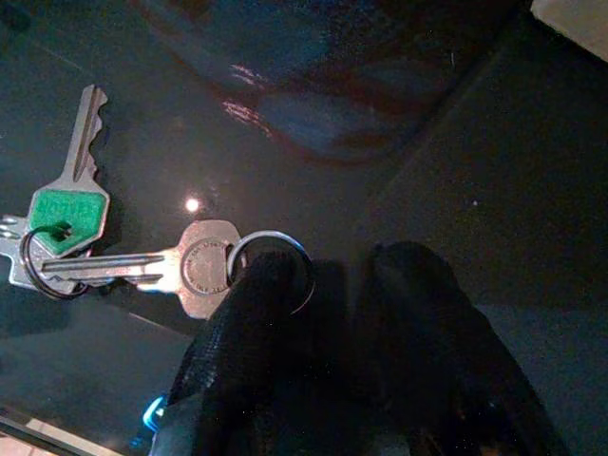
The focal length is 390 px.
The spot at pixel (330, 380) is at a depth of 10.5 centimeters.
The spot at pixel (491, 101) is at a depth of 12.2 centimeters.
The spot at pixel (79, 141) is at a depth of 11.1 centimeters.
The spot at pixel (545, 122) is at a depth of 12.1 centimeters.
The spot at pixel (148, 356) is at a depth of 10.6 centimeters.
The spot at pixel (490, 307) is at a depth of 11.0 centimeters.
